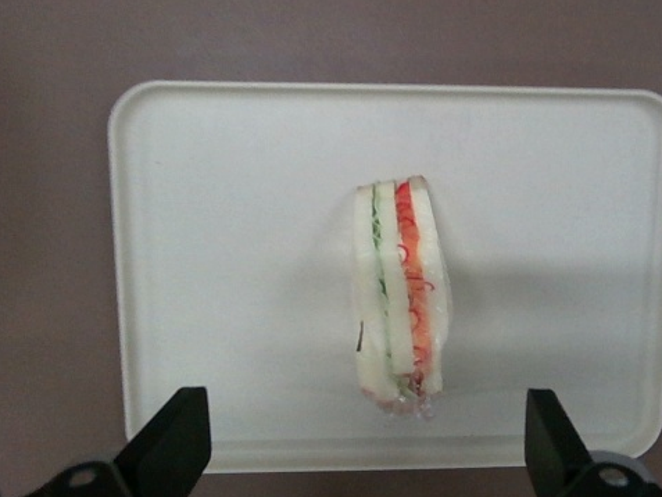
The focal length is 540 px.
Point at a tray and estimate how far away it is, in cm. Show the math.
Pixel: (554, 182)
Endpoints: (390, 467), (396, 86)
Apparent size = √((396 − 390)² + (467 − 86)²) = 381 px
Physical size ≈ 26.7 cm
Depth = focal length × physical size ÷ apparent size = 540 × 26.7 ÷ 381 = 37.8 cm
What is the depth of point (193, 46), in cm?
34.7
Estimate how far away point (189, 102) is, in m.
0.349
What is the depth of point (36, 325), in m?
0.362
